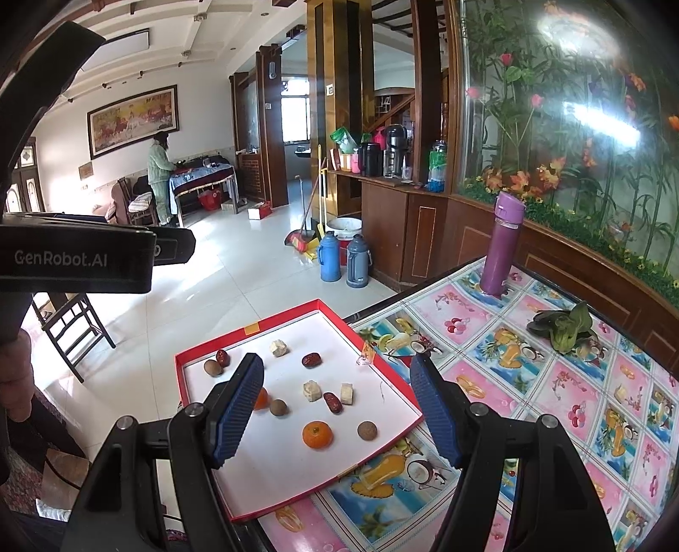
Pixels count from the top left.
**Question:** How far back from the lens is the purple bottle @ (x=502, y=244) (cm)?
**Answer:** about 46.4 centimetres

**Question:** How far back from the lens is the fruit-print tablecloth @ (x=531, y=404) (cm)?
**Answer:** about 27.6 centimetres

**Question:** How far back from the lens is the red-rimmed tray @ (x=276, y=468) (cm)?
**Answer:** about 22.3 centimetres

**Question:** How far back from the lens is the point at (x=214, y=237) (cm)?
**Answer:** about 281.1 centimetres

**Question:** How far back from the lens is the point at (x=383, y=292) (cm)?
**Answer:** about 181.8 centimetres

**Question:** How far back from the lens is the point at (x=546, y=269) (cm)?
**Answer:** about 101.7 centimetres

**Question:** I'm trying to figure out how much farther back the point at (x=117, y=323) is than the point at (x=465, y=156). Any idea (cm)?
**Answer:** about 23.0 centimetres

